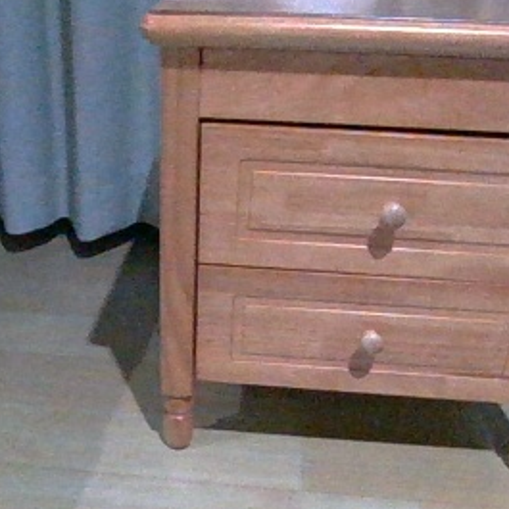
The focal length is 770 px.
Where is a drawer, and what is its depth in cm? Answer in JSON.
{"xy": [298, 198], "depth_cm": 72.3}
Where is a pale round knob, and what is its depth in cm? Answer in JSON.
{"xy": [392, 218], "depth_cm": 71.8}
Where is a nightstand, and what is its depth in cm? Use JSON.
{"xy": [406, 162], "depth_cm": 69.7}
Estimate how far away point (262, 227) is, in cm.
74.1
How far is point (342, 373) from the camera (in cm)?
80.8
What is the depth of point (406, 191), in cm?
70.9
